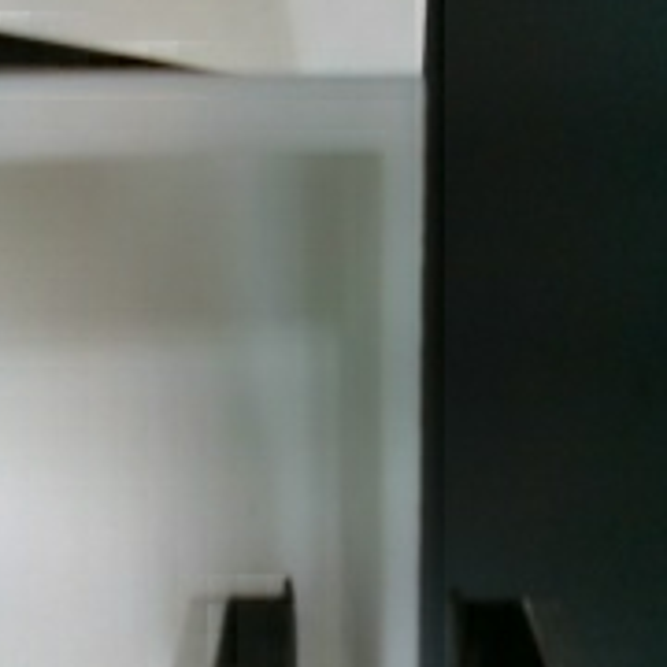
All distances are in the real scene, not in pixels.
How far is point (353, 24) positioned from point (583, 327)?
104mm

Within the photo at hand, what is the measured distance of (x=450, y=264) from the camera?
0.188m

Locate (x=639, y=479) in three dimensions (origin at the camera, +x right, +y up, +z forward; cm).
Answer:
(10.9, -2.9, 21.0)

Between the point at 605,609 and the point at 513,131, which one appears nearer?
the point at 513,131

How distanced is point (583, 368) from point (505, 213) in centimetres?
4.3

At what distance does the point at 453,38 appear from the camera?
0.180m

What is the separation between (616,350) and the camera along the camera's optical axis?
20.2 cm

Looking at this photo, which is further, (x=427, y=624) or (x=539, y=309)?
(x=539, y=309)

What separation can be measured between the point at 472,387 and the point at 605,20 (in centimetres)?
7.8

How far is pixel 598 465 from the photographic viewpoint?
20.6 cm

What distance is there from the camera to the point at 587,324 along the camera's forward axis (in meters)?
0.199

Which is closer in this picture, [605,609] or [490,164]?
[490,164]

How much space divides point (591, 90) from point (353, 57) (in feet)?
0.290

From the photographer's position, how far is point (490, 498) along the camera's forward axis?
200 mm

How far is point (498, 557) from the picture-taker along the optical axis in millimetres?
203

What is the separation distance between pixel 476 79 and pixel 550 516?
0.089m

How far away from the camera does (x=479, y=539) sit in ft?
0.660

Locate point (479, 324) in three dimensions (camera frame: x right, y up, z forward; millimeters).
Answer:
(48, 2, 192)

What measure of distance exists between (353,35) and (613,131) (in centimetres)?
9.8

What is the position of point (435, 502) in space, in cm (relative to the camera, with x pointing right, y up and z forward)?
(3.3, -3.1, 19.0)

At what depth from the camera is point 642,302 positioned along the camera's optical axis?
0.202m
